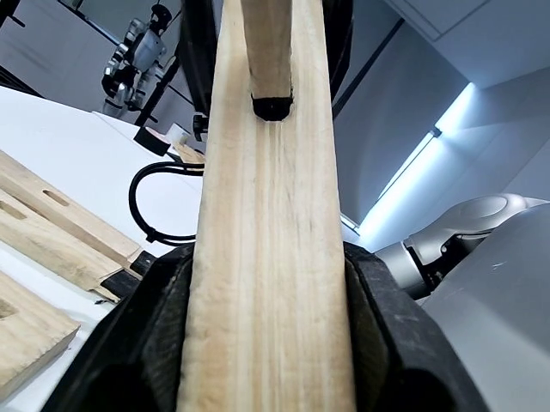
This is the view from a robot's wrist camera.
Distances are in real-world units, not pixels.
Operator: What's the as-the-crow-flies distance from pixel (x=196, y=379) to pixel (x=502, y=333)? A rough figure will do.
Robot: 21 cm
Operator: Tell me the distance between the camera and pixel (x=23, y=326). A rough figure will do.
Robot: It's 16 cm away.
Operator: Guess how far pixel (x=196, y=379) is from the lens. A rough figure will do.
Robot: The camera is 6 cm from pixel (x=196, y=379).
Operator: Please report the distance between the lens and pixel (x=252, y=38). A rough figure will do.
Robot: 7 cm or so.
